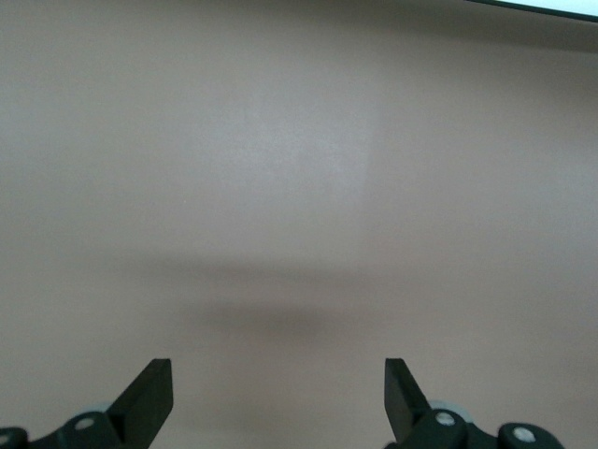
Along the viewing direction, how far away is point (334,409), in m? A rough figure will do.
Roughly 0.59 m.
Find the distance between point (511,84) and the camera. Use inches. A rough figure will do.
Roughly 23 in.
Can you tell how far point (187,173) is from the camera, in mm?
Roughly 549 mm.
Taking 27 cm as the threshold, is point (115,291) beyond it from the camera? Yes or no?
Yes.
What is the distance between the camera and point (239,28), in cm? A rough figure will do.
Roughly 54 cm.
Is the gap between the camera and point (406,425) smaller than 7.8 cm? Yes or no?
No.
